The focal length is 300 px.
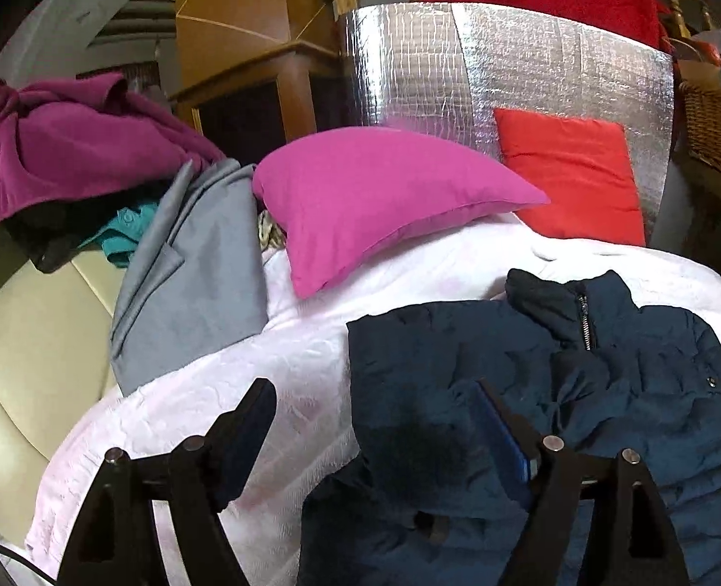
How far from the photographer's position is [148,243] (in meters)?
0.38

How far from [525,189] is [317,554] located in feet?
1.63

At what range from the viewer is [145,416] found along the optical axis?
277mm

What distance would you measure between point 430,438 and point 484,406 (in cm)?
10.4

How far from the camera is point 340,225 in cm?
31.7

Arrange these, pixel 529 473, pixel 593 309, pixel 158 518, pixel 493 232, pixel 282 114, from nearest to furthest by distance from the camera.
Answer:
pixel 529 473, pixel 158 518, pixel 593 309, pixel 493 232, pixel 282 114

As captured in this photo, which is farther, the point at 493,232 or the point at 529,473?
the point at 493,232

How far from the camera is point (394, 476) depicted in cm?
16.3

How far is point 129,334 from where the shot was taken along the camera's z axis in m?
0.34

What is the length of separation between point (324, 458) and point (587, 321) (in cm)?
29.6

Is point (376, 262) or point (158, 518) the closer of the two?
point (158, 518)

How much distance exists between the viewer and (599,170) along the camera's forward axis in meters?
0.52

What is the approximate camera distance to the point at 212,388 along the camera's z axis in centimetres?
31.3

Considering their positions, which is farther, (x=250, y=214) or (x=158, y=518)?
(x=250, y=214)

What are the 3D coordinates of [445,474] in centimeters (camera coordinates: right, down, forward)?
(5.0, 10.7, 15.0)

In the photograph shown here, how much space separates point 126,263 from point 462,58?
894mm

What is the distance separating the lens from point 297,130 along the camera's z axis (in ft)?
2.10

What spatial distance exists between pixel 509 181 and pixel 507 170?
0.094ft

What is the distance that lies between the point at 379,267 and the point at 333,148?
18.2 centimetres

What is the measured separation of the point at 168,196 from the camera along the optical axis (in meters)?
0.40

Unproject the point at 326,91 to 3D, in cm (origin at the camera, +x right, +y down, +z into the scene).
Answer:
(-9.5, -54.8, 68.2)

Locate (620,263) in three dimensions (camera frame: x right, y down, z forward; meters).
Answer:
(0.483, -0.060, 0.401)

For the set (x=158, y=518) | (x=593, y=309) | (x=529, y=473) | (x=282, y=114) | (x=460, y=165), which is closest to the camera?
(x=529, y=473)
